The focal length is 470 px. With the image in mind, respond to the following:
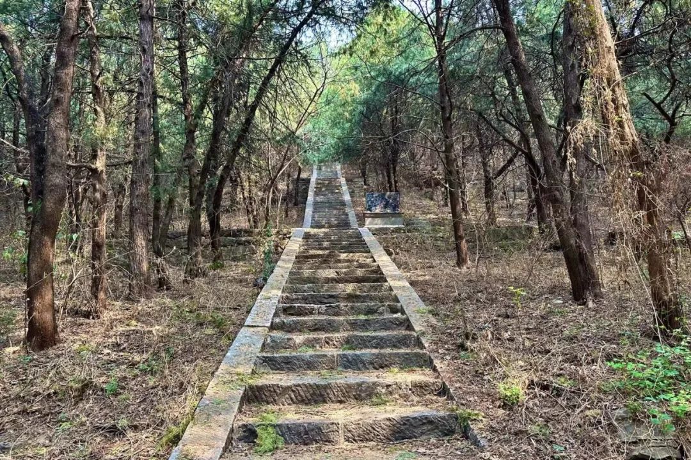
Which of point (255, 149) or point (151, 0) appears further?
point (255, 149)

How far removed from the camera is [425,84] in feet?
30.0

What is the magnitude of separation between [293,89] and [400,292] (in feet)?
21.2

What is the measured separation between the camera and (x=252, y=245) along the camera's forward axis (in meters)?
13.8

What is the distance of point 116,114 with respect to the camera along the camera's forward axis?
8133mm

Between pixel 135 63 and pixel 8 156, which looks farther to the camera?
pixel 8 156

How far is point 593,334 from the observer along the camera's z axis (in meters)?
4.57

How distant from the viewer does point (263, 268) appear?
9.76 m

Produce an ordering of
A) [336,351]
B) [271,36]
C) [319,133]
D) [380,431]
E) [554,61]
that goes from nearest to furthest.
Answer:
[380,431]
[336,351]
[554,61]
[271,36]
[319,133]

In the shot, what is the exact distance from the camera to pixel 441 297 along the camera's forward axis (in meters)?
6.99

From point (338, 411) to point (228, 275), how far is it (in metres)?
6.84

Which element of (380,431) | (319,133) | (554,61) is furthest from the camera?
(319,133)

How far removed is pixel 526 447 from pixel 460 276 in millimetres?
5791

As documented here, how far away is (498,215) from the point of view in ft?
52.5

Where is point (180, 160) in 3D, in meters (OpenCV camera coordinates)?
(-3.93, -1.66, 11.06)

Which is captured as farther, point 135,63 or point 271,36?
point 271,36

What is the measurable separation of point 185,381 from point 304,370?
1116 millimetres

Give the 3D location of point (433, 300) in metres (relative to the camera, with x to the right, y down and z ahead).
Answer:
(1.30, 1.05, 6.90)

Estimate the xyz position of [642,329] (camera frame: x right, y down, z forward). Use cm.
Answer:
(286, 96, 448)

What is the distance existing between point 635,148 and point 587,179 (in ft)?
12.2

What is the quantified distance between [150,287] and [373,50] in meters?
6.74

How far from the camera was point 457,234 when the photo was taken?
9586mm

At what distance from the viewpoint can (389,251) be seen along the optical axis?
1109 cm
